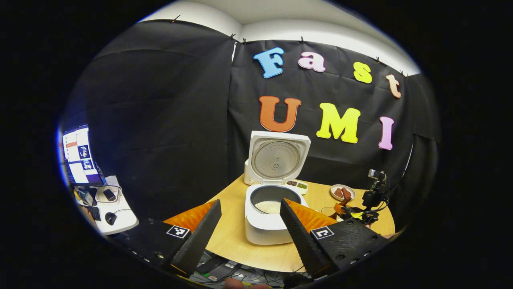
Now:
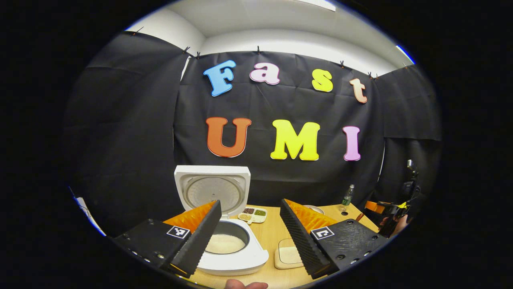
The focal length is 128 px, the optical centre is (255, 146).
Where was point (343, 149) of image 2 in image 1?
[379, 137]
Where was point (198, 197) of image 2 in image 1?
[263, 161]
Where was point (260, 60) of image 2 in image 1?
[305, 49]
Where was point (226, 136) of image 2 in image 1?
[277, 113]
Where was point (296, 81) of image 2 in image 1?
[340, 70]
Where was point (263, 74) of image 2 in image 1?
[310, 62]
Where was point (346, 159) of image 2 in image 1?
[380, 146]
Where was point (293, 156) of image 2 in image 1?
[336, 137]
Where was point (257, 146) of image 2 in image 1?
[305, 124]
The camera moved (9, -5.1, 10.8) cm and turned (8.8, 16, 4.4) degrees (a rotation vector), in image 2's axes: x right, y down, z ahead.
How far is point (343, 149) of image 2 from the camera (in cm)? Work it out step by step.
Match in image 1: (379, 137)
Lens distortion: too large to triangulate
Depth by eye ≈ 74.8 cm
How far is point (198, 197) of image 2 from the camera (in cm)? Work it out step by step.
Match in image 1: (263, 161)
Lens distortion: too large to triangulate
Depth by eye ≈ 35.0 cm
